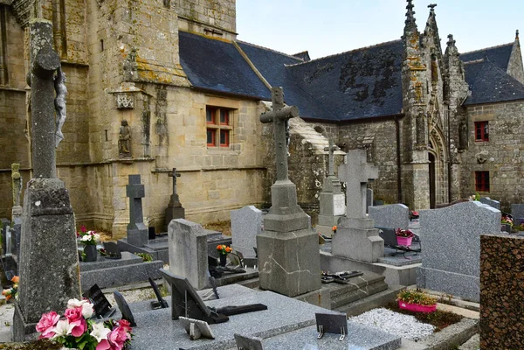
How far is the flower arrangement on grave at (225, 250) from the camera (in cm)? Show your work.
Edge pixels: (216, 249), (232, 250)
Physical size ≈ 29.5 cm
Size in the image = √((232 - 216)² + (250 - 249)²) = 16 px
Focal length ≈ 410 px
Distance = focal length × physical size / size in the image = 410 × 29.5 / 16 = 755.9 cm
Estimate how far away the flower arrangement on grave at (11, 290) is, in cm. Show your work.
Edge pixels: (12, 276), (10, 301)
Physical size ≈ 31.3 cm
Size in the image = √((12 - 10)² + (301 - 276)²) = 25 px
Distance = focal length × physical size / size in the image = 410 × 31.3 / 25 = 513.3 cm
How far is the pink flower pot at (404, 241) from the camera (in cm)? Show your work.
Edge pixels: (396, 240), (412, 241)
Physical size ≈ 32.5 cm
Size in the image = √((412 - 396)² + (241 - 240)²) = 16 px
Distance = focal length × physical size / size in the image = 410 × 32.5 / 16 = 832.8 cm
